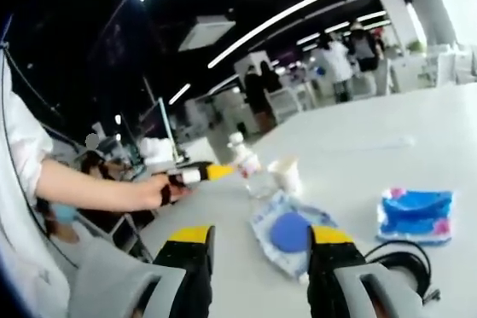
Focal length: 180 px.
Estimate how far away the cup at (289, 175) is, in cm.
41.8
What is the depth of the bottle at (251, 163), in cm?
45.8
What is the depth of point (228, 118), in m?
4.78
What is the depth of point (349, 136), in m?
0.57
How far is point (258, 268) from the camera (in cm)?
25.4
